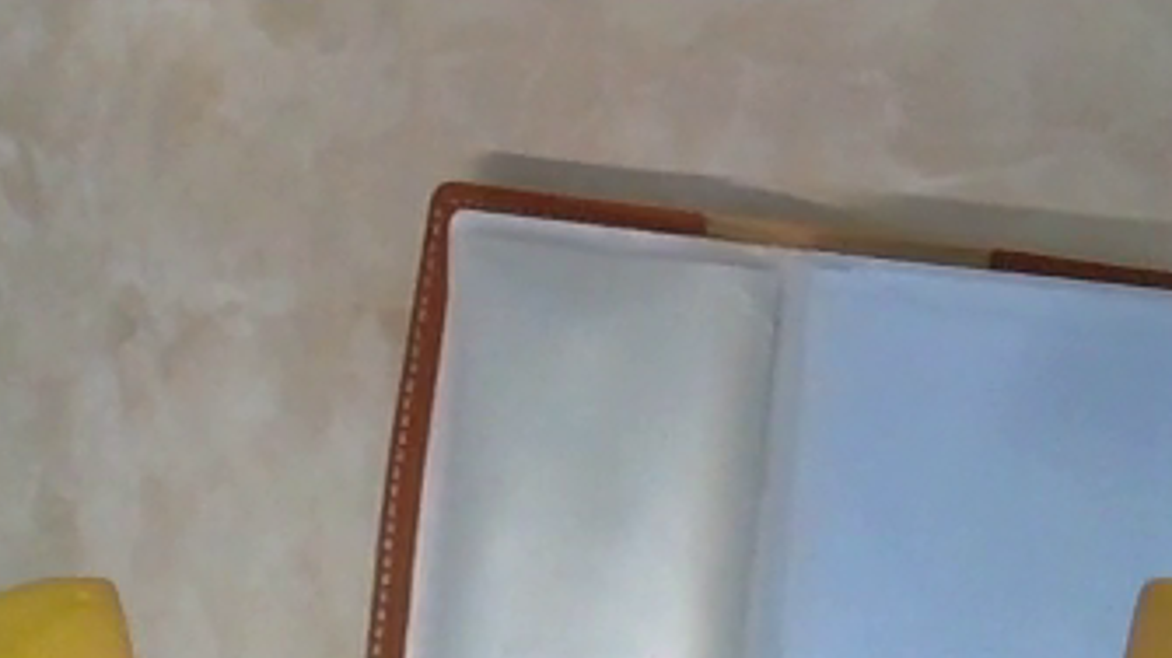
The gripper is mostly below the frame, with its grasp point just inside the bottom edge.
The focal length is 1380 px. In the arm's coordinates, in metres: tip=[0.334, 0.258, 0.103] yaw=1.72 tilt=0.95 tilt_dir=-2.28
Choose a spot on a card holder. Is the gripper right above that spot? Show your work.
Card holder: at (974, 603)
Where the gripper would land: (1111, 559)
Gap right in the image ≈ -0.017 m
Gap up in the image ≈ -0.007 m
Image right, in the arm's axes = (cos(yaw), sin(yaw)) = (cos(1.72), sin(1.72)) = (-0.149, 0.989)
Image up, in the arm's axes = (-sin(yaw), cos(yaw)) = (-0.989, -0.149)
Move = gap right · image right + gap up · image up = -0.017 · (-0.149, 0.989) + (-0.007) · (-0.989, -0.149) = (0.009, -0.016) m
Goal = tip + move = (0.334, 0.258) + (0.009, -0.016) = (0.343, 0.242) m
Distance to move = √(0.009² + (-0.016)²) = 0.018 m
Lined up (within 0.02 m)? 0.018 < 0.02, so yes
